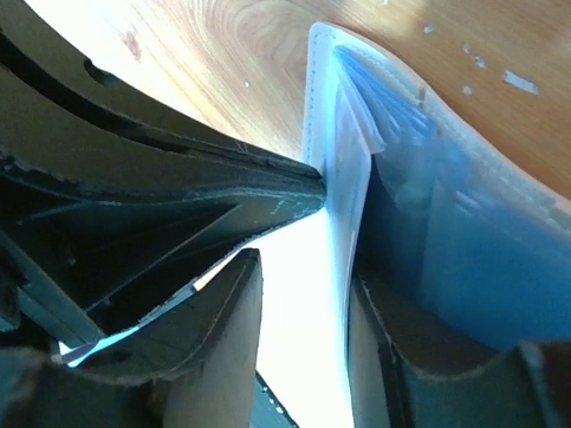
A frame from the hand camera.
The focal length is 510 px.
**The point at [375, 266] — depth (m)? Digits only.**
0.137

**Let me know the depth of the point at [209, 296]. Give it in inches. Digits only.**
4.1

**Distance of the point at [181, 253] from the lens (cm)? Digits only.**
15.4

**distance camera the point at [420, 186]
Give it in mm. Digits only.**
126

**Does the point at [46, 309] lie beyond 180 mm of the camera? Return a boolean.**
false

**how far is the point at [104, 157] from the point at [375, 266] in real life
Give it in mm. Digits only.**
74

